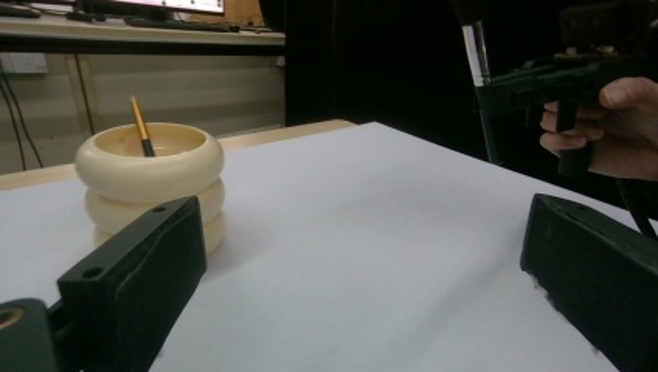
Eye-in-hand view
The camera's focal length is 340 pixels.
> Which is farther out, the holder at (149,182) or the yellow-handled brush at (141,126)?
yellow-handled brush
> Estimate depth: the point at (162,67). (Unit: m) Number only.
1.427
> How far do you reckon the yellow-handled brush at (141,126) is from the point at (393,99)? (Unit: m) Number only.
1.110
> What is the distance between the camera and the point at (328,55)? (Unit: m) Number only.
1.487
